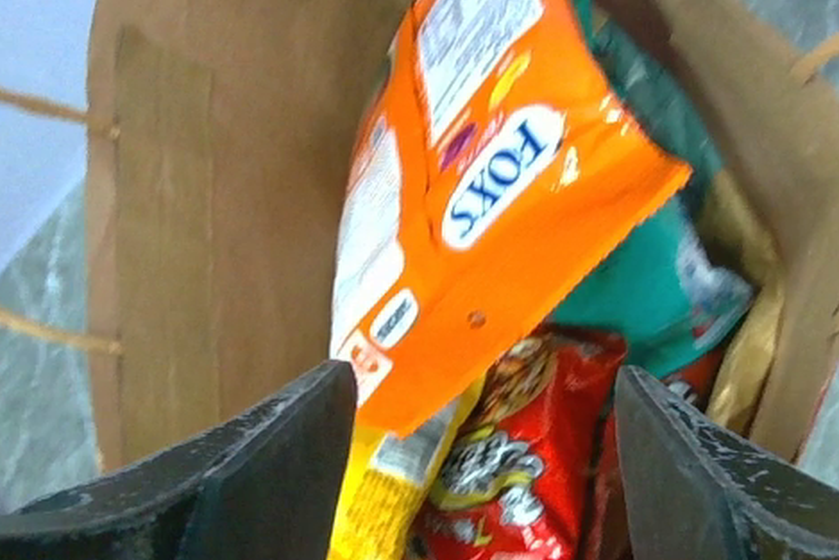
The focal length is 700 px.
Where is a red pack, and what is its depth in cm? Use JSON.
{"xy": [496, 535], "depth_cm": 26.4}
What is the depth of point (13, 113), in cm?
48.8
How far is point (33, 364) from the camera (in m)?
0.539
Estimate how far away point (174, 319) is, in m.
0.246
